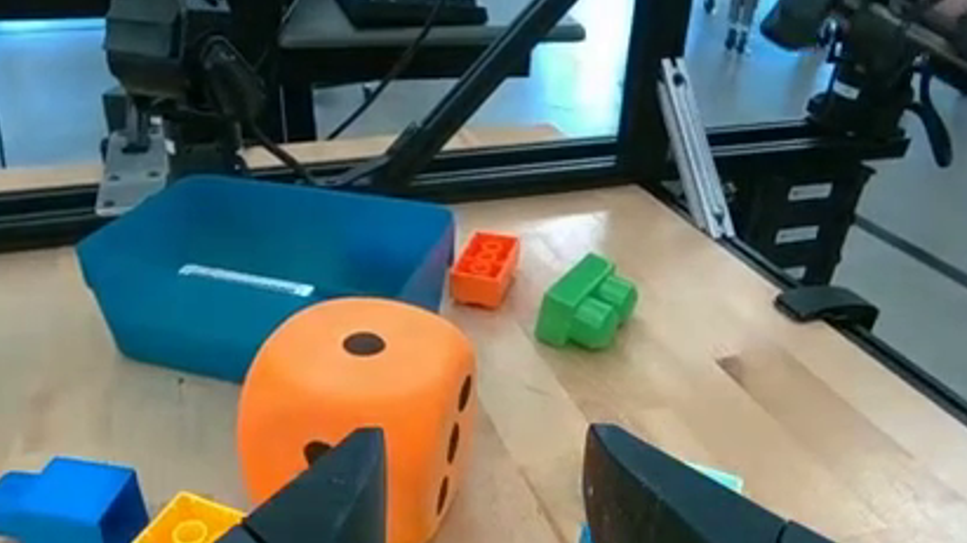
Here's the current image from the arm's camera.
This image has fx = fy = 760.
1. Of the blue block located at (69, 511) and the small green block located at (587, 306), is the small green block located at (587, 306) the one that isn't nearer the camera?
Yes
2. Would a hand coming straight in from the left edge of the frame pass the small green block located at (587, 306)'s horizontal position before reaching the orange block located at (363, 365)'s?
No
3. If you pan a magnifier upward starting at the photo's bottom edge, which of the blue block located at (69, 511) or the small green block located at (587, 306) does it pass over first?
The blue block
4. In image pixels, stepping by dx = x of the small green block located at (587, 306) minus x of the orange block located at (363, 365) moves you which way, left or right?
Right
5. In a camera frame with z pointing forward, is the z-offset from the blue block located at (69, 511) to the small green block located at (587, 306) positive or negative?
Positive
